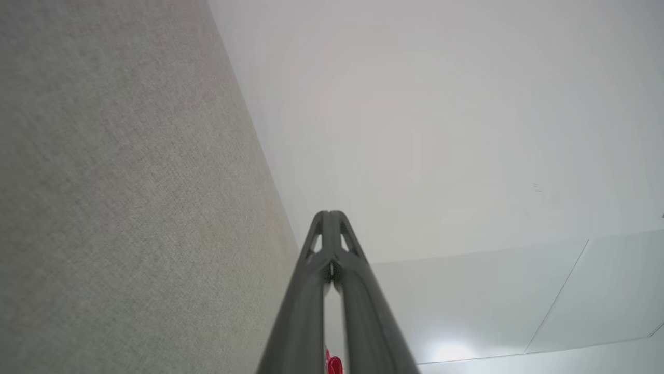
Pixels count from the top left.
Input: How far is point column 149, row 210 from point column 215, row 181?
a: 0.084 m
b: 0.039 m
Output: a
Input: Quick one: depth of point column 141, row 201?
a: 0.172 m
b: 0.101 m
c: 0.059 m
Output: a
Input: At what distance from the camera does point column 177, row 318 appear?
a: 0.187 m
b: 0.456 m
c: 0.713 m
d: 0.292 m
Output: a
